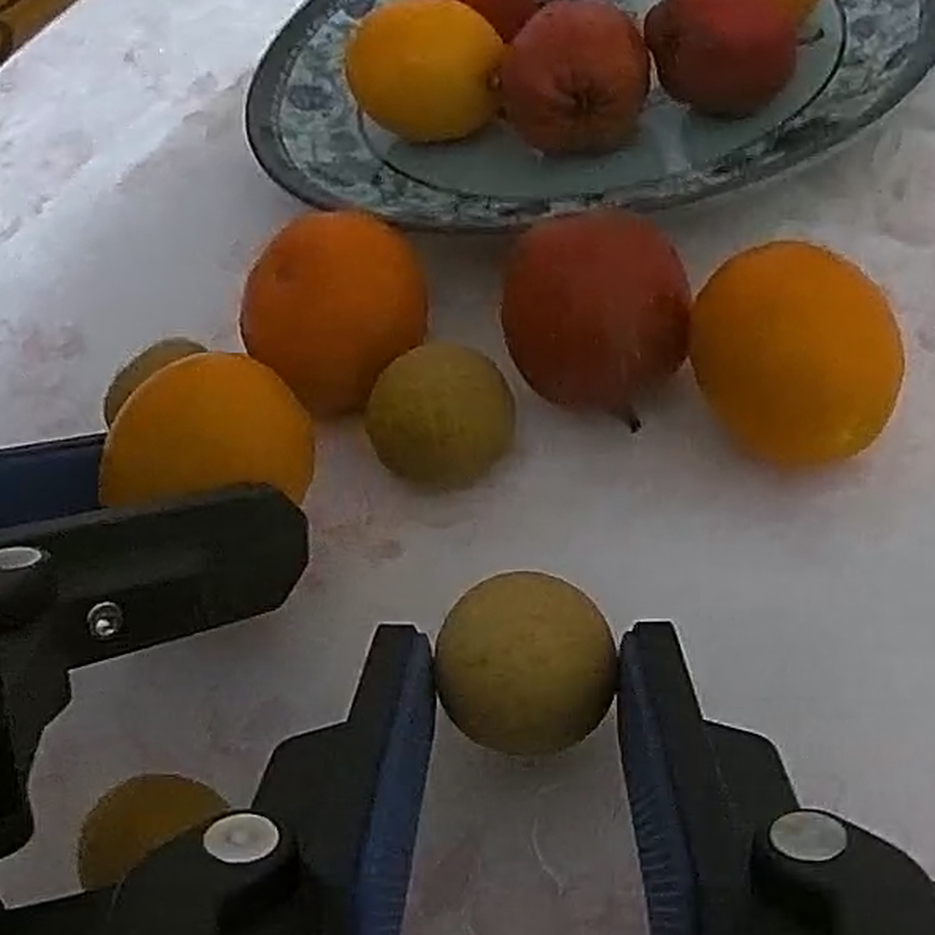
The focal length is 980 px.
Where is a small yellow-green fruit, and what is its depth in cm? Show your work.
Location: (524, 662)
Endpoints: (526, 571), (526, 757)
Apparent size = 757 - 571 = 186 px
True size ≈ 2.3 cm
Depth = focal length · true size / apparent size = 980 · 2.3 / 186 = 12.1 cm
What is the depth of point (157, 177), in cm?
25.5
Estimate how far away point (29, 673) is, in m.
0.086
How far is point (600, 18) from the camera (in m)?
0.189
